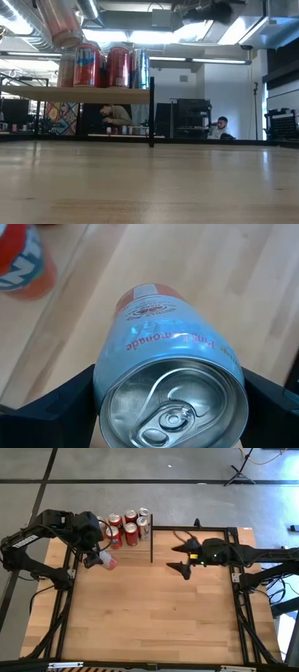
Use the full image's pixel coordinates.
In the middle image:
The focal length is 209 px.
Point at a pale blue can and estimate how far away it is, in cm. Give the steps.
Position in the image: (171, 386)
Edges: (95, 366), (240, 366)
Span in pixels = 240 - 95 = 145 px
Physical span ≈ 6.1 cm
Depth = focal length * physical span / span in pixels = 209 * 6.1 / 145 = 8.8 cm
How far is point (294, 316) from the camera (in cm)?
48.1
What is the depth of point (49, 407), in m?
0.062
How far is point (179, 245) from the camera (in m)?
0.424
